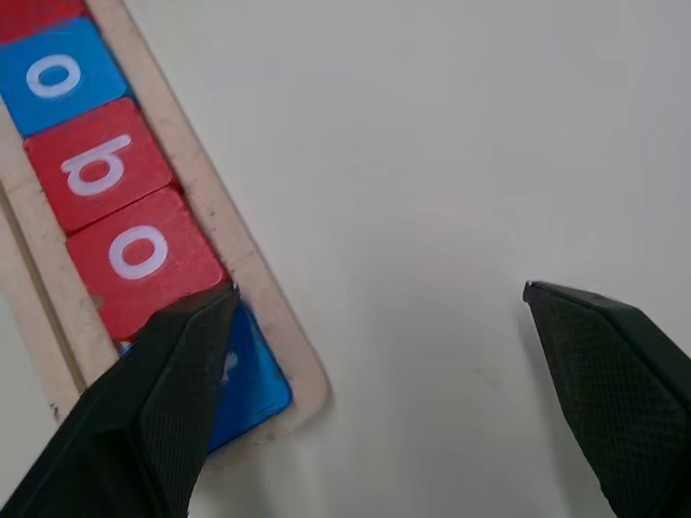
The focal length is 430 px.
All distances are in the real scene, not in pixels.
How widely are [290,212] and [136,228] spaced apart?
0.041 meters

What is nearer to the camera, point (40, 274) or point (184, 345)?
point (184, 345)

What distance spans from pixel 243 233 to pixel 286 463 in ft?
0.198

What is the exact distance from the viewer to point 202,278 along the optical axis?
4.17 inches

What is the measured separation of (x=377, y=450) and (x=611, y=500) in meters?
0.052

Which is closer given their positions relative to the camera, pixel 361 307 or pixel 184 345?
pixel 184 345

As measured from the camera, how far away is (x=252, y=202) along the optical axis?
0.395 ft

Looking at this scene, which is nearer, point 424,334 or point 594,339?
point 594,339

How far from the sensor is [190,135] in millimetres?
122

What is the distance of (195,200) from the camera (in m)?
0.117

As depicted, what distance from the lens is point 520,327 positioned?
0.383 ft

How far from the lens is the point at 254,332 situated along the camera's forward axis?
105 millimetres

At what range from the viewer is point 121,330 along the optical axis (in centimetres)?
10.2

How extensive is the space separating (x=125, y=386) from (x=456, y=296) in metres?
0.086

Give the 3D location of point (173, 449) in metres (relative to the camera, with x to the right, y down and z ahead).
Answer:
(-0.026, 0.029, 0.065)

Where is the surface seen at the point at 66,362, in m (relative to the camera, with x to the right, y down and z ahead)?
(-0.068, 0.025, 0.104)

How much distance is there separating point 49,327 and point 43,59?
77 mm

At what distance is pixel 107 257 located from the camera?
10.6cm

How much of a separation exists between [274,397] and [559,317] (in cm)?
6.7

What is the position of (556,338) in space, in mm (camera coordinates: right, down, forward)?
(46, 16, 89)

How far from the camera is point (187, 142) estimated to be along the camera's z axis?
121mm
